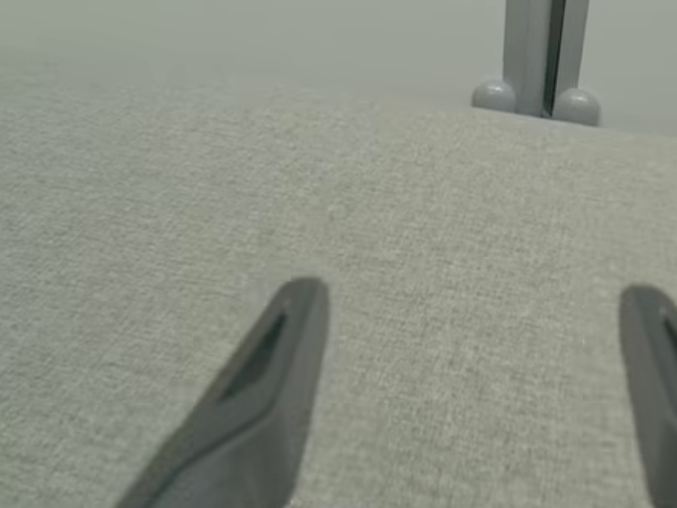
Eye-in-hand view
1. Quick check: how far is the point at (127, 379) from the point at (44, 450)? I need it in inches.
around 1.0 inches
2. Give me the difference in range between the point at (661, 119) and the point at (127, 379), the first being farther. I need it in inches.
around 14.3 inches
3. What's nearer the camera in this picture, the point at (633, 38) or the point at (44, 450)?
the point at (44, 450)
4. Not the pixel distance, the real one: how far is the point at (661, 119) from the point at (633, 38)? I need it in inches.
around 2.8 inches
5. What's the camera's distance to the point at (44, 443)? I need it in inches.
around 7.4 inches
